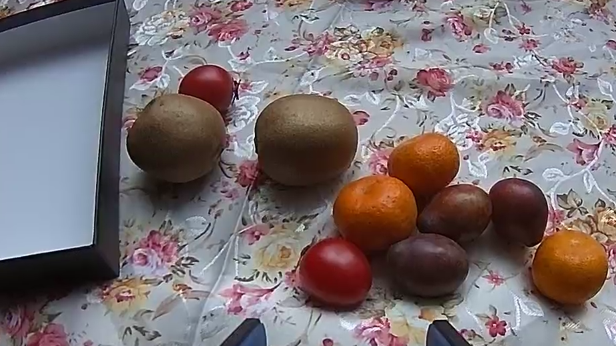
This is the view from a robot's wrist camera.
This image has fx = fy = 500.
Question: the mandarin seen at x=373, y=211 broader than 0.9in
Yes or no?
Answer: yes

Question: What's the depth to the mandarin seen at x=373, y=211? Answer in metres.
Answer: 0.248m

